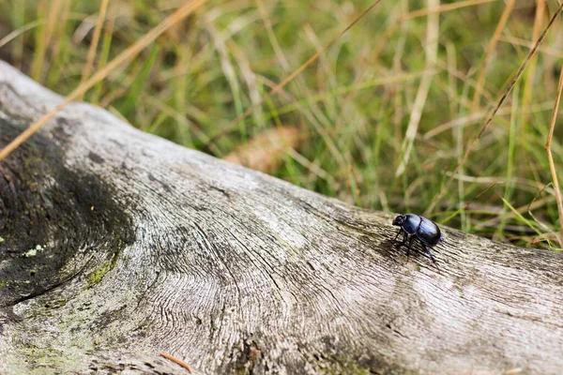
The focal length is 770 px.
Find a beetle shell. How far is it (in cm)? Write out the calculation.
Location: (418, 232)
Endpoints: (396, 217), (436, 244)
Size in pixels = sqrt((436 - 396)**2 + (244 - 217)**2) = 48 px
Real size ~ 1.6 cm
Distance from the camera = focal length * real size / size in pixels = 770 * 1.6 / 48 = 25.7 cm
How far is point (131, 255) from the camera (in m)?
0.260
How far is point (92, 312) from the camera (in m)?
0.247
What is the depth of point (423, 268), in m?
0.248
